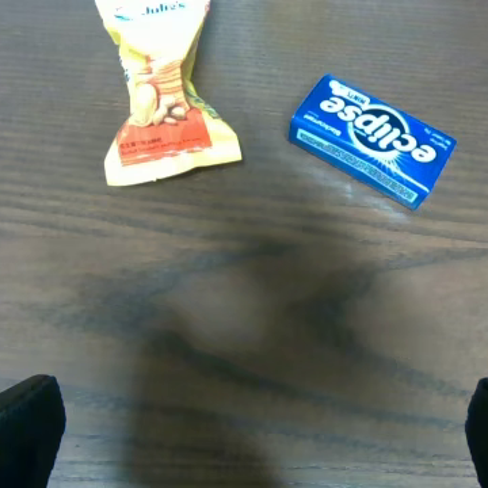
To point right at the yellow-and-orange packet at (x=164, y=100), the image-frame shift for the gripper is up.
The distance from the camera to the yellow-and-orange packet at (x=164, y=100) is 21.0 cm.
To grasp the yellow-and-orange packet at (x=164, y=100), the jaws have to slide left.
